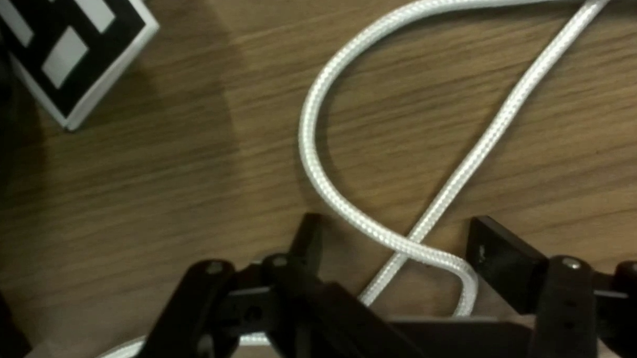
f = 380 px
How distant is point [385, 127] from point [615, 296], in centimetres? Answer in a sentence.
The distance of point [615, 296] from point [385, 127] is about 9.2 cm.
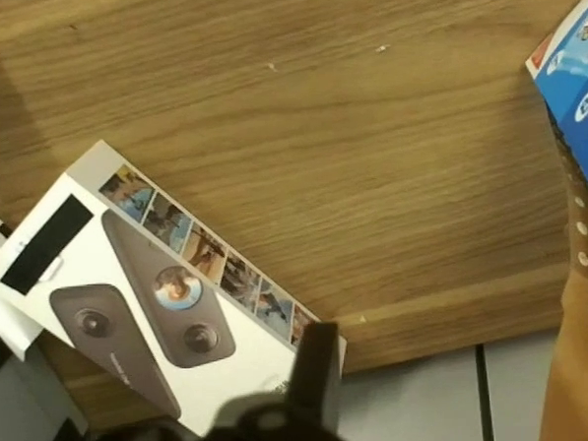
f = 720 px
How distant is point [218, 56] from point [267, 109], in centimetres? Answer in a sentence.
The distance of point [267, 109] from point [218, 56] is about 4.5 cm.
